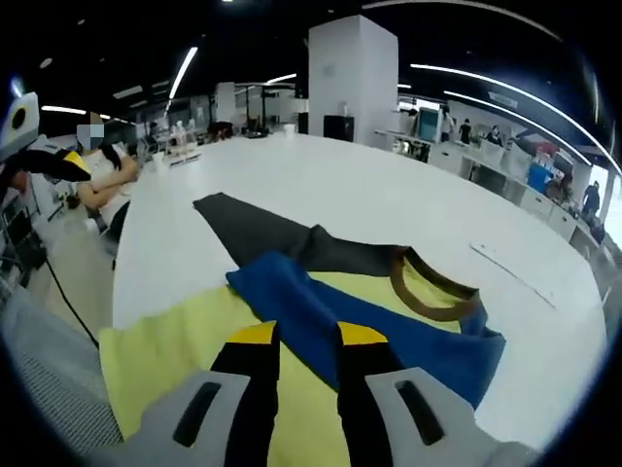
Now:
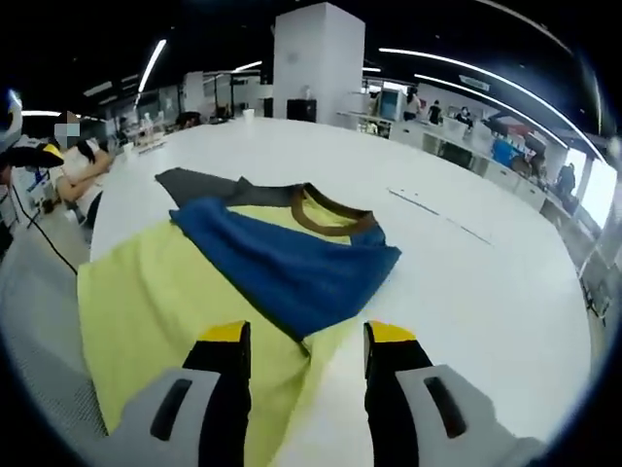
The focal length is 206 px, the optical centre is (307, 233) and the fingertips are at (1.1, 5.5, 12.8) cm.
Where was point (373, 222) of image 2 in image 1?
[479, 301]
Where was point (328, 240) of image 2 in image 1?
[437, 328]
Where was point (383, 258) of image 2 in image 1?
[492, 350]
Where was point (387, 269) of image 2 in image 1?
[495, 364]
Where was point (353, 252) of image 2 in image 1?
[466, 345]
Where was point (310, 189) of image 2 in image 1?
[411, 255]
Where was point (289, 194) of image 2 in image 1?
[385, 258]
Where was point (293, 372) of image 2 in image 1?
out of view
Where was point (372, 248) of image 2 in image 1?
[484, 339]
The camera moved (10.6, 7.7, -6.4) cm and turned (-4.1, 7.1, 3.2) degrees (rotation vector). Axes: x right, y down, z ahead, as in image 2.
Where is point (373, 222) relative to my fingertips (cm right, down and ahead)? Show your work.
Same point in image 1: (479, 301)
Lens distortion: too large to triangulate
Depth ≈ 27.9 cm
Right of the camera ≈ 9.3 cm
Down from the camera ≈ -1.6 cm
From the fingertips = (right, down, depth) - fingertips = (9.3, -1.6, 27.9) - (1.1, 5.5, 12.8) = (8.2, -7.1, 15.1) cm
Between the fingers? no
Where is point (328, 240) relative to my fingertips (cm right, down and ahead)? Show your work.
Same point in image 1: (437, 328)
Lens distortion: too large to triangulate
Depth ≈ 27.0 cm
Right of the camera = (x - centre x) * depth / focal length = (328 - 307) * 27.0 / 206 = 2.8 cm
Down from the camera = (y - centre y) * depth / focal length = (240 - 233) * 27.0 / 206 = 0.9 cm
From the fingertips = (right, down, depth) - fingertips = (2.8, 0.9, 27.0) - (1.1, 5.5, 12.8) = (1.7, -4.6, 14.2) cm
Between the fingers? no
